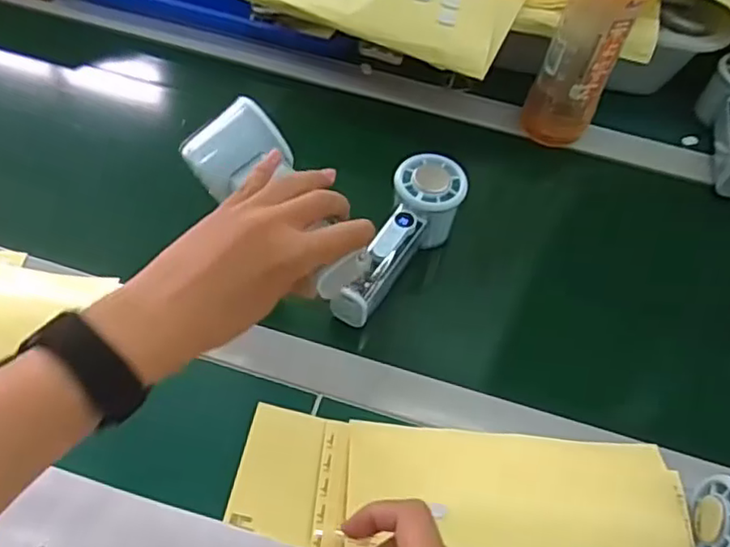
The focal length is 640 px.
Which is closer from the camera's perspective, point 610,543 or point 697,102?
point 610,543

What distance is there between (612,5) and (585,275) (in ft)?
1.356

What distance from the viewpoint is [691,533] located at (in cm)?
40.5

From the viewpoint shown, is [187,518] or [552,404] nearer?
[187,518]

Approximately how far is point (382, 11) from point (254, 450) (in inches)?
15.53

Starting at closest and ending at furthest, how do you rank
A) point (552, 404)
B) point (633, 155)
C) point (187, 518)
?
point (187, 518) → point (633, 155) → point (552, 404)

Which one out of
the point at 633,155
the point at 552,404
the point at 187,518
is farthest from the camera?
the point at 552,404

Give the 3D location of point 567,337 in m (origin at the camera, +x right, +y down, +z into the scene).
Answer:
(0.276, 0.092, 0.879)

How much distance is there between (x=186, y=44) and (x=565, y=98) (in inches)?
16.87

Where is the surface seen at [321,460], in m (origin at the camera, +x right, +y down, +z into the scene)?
(-0.030, 0.126, 0.415)

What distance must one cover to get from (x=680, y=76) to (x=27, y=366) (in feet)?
2.221

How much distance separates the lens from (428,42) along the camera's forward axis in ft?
1.898

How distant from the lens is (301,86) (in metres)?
0.781

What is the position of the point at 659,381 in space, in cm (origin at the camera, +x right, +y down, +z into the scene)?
(34.0, 12.9, 74.4)

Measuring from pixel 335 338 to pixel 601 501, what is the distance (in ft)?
0.738

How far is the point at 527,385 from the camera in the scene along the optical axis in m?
0.906

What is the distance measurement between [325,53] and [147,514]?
51.0 cm

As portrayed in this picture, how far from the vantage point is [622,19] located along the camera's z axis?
54.8cm

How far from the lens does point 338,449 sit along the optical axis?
418mm

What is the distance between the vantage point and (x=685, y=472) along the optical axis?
43.4 cm

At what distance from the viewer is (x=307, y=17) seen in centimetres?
60.5

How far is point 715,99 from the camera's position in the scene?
0.671 metres

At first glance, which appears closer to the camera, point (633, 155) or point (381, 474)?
point (381, 474)
